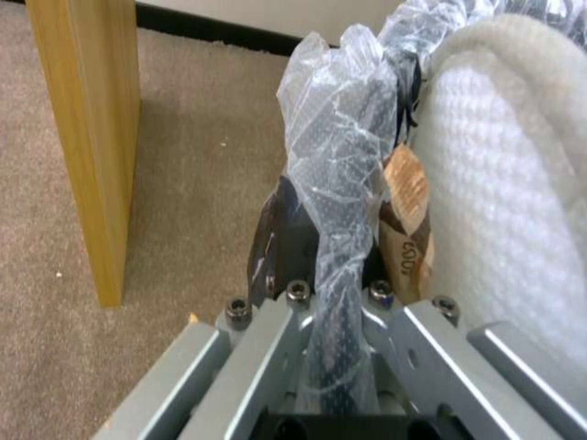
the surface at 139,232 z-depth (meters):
0.480
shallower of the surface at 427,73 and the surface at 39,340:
surface at 427,73
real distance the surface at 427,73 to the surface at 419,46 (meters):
0.011
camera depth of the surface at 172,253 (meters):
0.477
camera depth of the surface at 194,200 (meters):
0.546
